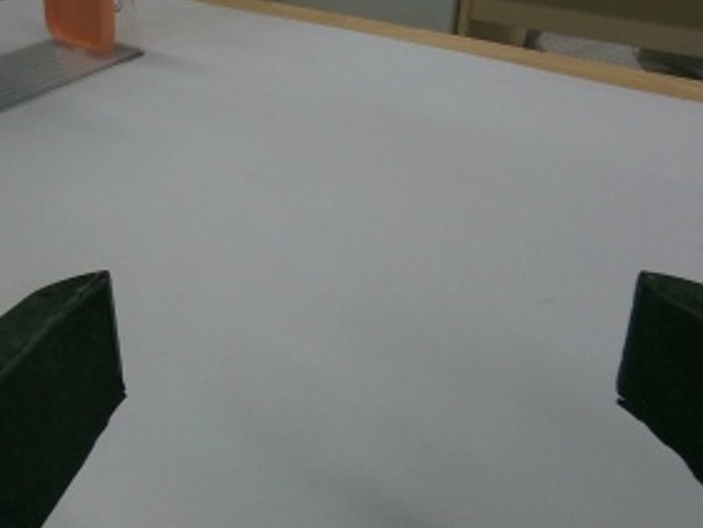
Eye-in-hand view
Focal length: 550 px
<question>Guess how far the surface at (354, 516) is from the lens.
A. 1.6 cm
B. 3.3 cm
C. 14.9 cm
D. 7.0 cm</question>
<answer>C</answer>
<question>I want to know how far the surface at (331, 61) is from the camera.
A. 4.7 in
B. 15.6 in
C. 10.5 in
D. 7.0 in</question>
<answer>B</answer>
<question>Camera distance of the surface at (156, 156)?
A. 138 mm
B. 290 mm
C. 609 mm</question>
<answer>B</answer>
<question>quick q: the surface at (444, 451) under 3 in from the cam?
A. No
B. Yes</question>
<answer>A</answer>
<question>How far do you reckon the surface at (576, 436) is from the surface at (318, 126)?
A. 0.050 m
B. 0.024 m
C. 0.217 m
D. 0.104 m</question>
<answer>C</answer>
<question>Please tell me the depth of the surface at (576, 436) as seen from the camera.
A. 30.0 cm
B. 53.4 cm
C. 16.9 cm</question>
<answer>C</answer>
